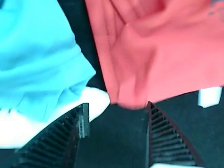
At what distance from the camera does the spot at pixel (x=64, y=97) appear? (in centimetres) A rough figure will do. About 20 centimetres from the camera.
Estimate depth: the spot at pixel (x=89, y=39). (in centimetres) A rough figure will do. The spot at pixel (x=89, y=39) sits about 20 centimetres away.
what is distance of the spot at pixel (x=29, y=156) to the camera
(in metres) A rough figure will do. That's 0.09 metres.
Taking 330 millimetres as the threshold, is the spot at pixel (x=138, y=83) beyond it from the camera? No
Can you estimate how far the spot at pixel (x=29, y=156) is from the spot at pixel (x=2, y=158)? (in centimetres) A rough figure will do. Roughly 18 centimetres.
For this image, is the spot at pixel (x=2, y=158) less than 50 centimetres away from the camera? Yes
